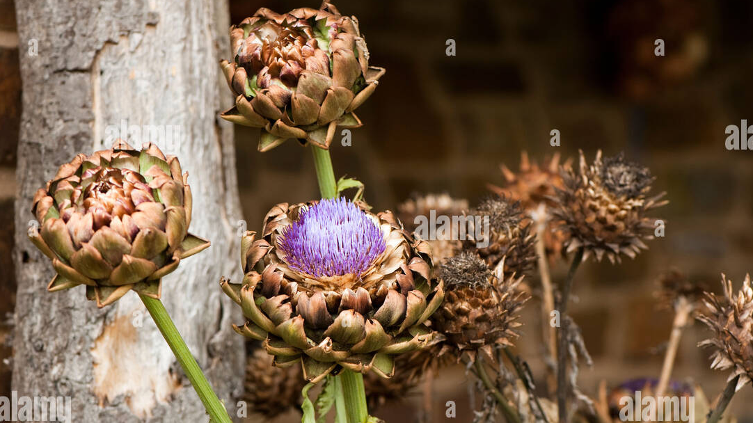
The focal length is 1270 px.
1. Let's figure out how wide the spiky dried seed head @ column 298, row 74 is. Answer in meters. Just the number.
0.079
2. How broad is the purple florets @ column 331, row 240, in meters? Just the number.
0.056
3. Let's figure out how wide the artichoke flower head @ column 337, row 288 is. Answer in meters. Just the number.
0.115
